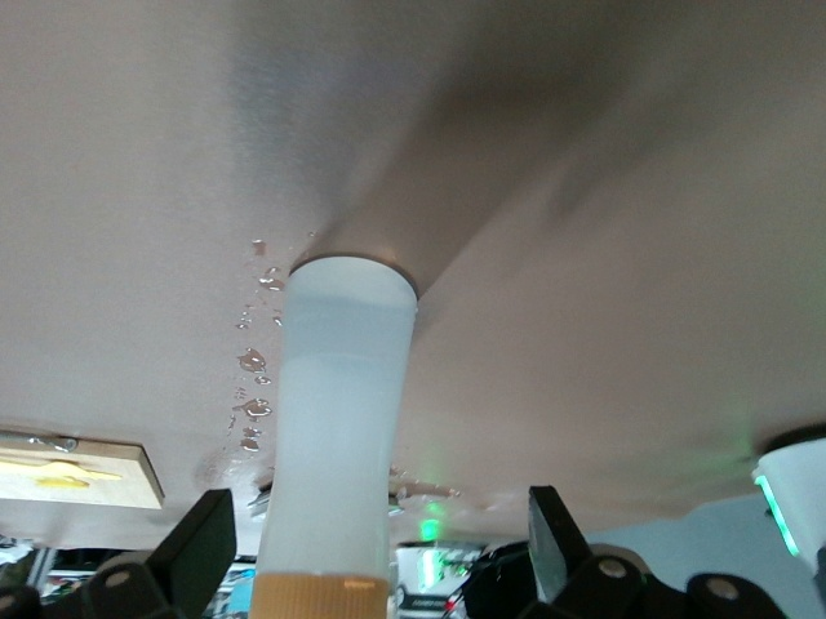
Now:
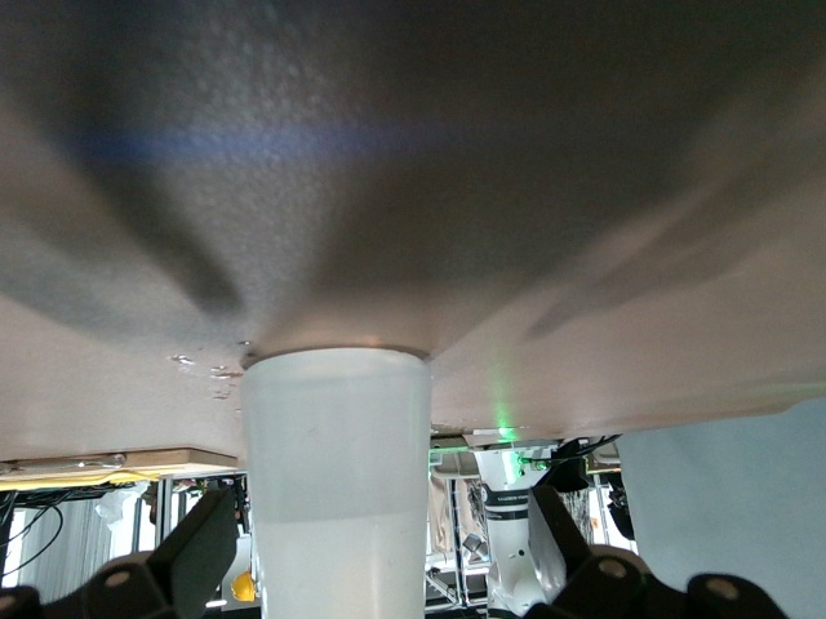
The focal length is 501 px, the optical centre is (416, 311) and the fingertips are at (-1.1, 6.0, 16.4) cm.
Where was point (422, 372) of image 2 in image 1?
[412, 312]
